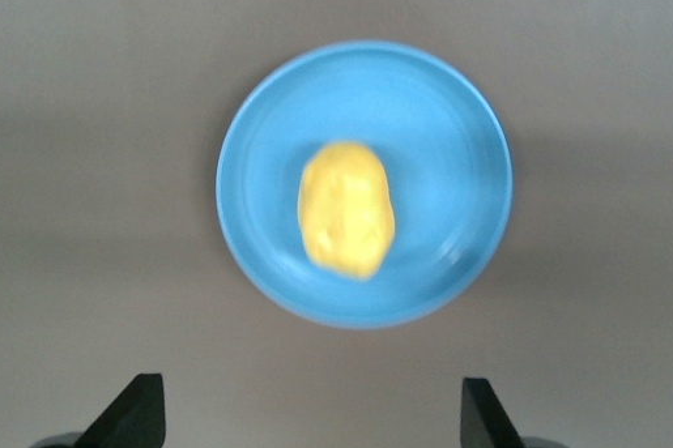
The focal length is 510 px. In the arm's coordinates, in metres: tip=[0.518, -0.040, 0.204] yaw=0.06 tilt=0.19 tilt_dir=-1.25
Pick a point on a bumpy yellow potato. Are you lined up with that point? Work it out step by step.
Bumpy yellow potato: pixel (345, 213)
Where the gripper would land: (317, 225)
Offset right in the image ≈ 0.018 m
Offset up in the image ≈ 0.008 m
Image right, in the arm's axes = (cos(yaw), sin(yaw)) = (cos(0.06), sin(0.06)) = (0.998, 0.060)
Image up, in the arm's axes = (-sin(yaw), cos(yaw)) = (-0.060, 0.998)
Move = offset right × image right + offset up × image up = 0.018 × (0.998, 0.060) + 0.008 × (-0.060, 0.998) = (0.017, 0.009) m
Goal = tip + move = (0.518, -0.040) + (0.017, 0.009) = (0.535, -0.031) m
Distance to move = √(0.017² + 0.009²) = 0.019 m
Lined up (within 0.02 m)? 0.019 < 0.02, so yes
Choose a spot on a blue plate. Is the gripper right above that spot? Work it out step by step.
Blue plate: pixel (387, 96)
Where the gripper would land: (317, 225)
Offset right in the image ≈ 0.048 m
Offset up in the image ≈ 0.074 m
Image right, in the arm's axes = (cos(yaw), sin(yaw)) = (cos(0.06), sin(0.06)) = (0.998, 0.060)
Image up, in the arm's axes = (-sin(yaw), cos(yaw)) = (-0.060, 0.998)
Move = offset right × image right + offset up × image up = 0.048 × (0.998, 0.060) + 0.074 × (-0.060, 0.998) = (0.043, 0.077) m
Goal = tip + move = (0.518, -0.040) + (0.043, 0.077) = (0.561, 0.037) m
Distance to move = √(0.043² + 0.077²) = 0.088 m
Lined up (within 0.02 m)? 0.088 ≥ 0.02, so no
